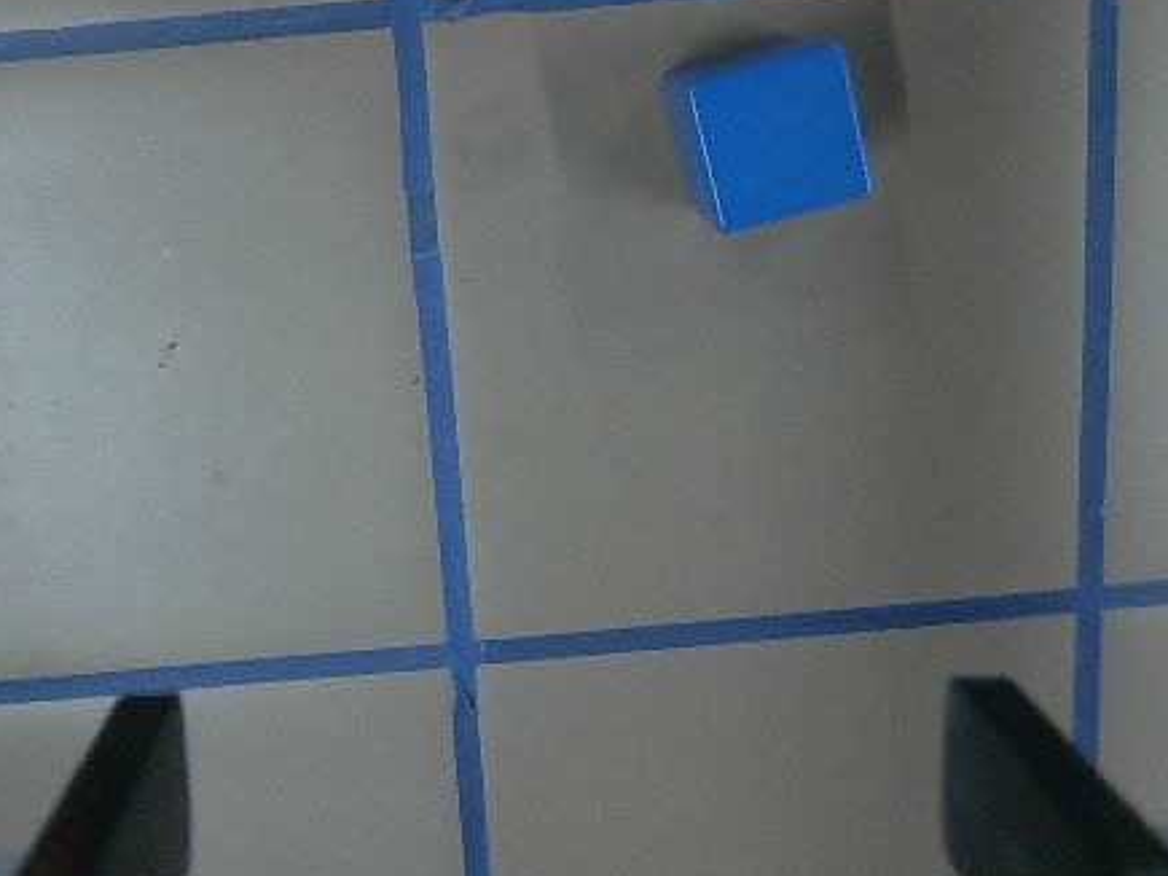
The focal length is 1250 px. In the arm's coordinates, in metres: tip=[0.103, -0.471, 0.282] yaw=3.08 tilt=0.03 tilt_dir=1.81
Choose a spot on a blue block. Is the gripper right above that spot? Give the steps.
Blue block: pixel (766, 116)
Where the gripper would land: (492, 313)
Offset right in the image ≈ 0.083 m
Offset up in the image ≈ 0.068 m
Image right, in the arm's axes = (cos(yaw), sin(yaw)) = (cos(3.08), sin(3.08)) = (-0.998, 0.062)
Image up, in the arm's axes = (-sin(yaw), cos(yaw)) = (-0.062, -0.998)
Move = offset right × image right + offset up × image up = 0.083 × (-0.998, 0.062) + 0.068 × (-0.062, -0.998) = (-0.087, -0.063) m
Goal = tip + move = (0.103, -0.471) + (-0.087, -0.063) = (0.016, -0.534) m
Length of the move = √((-0.087)² + (-0.063)²) = 0.107 m
Lined up (within 0.02 m)? 0.107 ≥ 0.02, so no
